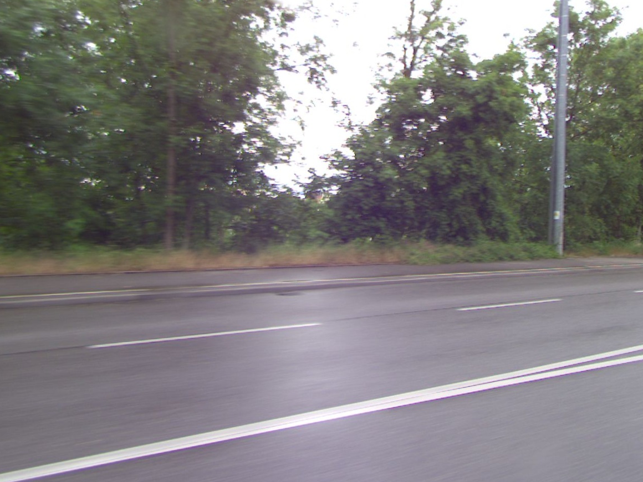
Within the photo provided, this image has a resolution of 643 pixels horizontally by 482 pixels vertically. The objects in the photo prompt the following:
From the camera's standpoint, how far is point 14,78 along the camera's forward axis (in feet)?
37.8

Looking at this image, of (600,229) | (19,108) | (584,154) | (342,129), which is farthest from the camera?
(600,229)

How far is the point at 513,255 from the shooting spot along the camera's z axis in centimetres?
1949

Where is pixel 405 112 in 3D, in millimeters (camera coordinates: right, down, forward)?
(2961, -4343, 18987)

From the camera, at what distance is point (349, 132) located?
59.7 feet

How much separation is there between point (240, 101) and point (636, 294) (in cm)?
1157

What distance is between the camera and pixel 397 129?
19261mm

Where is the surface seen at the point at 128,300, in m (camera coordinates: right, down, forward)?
(-3.33, 0.99, 9.58)

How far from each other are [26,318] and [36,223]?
7325 mm

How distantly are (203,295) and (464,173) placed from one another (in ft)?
40.8

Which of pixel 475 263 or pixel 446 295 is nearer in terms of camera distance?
pixel 446 295

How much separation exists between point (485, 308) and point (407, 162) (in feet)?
34.7

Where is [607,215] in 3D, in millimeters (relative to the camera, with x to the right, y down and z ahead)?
(14634, -1229, 27494)

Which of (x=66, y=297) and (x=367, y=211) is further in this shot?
(x=367, y=211)

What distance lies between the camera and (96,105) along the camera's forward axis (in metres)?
14.2

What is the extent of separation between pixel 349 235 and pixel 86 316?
11208mm

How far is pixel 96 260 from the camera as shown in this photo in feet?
40.7

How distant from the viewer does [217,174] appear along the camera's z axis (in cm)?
1556

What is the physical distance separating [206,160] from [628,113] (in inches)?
691

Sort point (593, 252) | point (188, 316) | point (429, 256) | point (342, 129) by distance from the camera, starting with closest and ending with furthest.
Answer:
point (188, 316) < point (429, 256) < point (342, 129) < point (593, 252)

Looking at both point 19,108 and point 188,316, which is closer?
point 188,316

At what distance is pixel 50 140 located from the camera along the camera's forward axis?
12.5m

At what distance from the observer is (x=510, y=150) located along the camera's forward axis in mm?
20688
